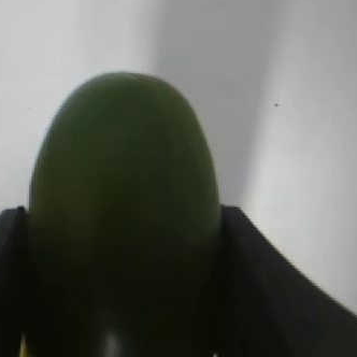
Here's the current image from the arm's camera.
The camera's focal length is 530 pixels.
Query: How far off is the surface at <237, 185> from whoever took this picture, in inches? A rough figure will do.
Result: 8
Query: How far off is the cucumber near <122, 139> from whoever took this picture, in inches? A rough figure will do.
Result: 4
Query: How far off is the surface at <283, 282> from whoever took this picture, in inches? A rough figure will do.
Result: 4
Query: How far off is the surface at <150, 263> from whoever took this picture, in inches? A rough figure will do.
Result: 4
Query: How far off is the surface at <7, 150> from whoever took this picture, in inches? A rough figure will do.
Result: 9
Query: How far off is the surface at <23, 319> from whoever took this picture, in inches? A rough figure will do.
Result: 4
